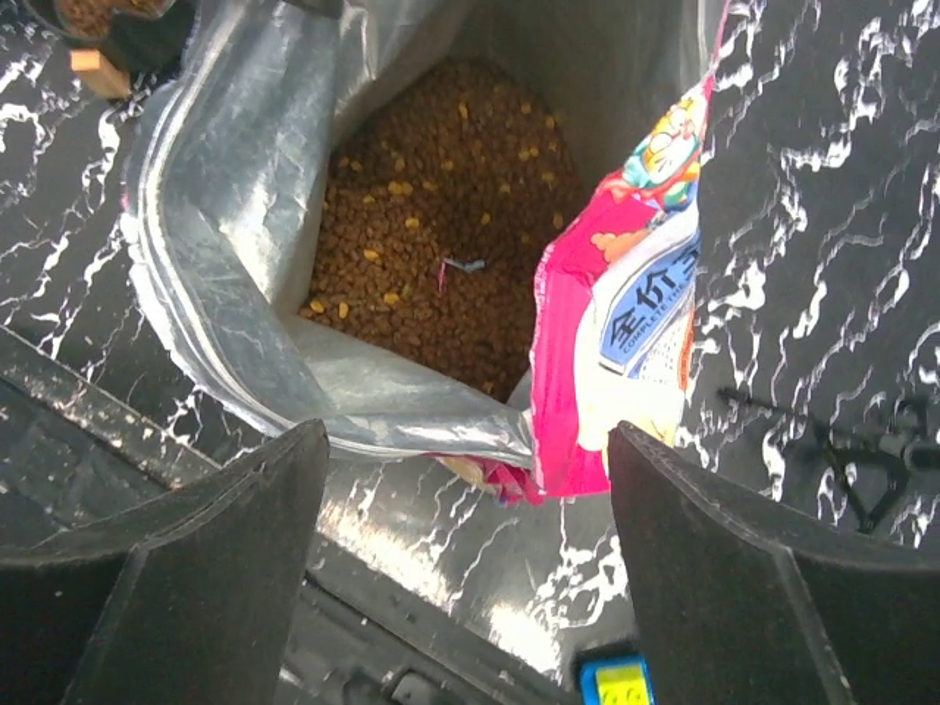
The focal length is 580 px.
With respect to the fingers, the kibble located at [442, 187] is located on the left.
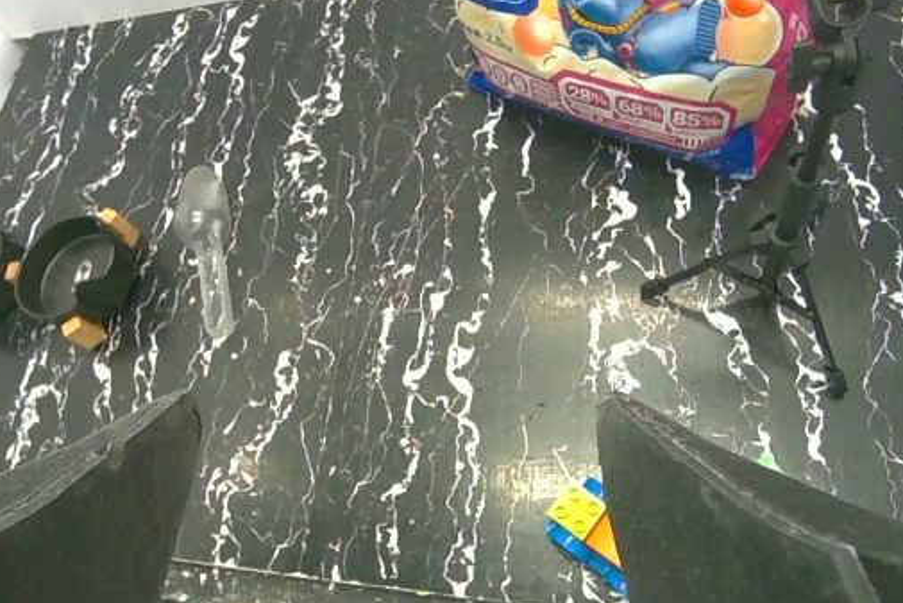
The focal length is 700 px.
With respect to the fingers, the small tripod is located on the right.
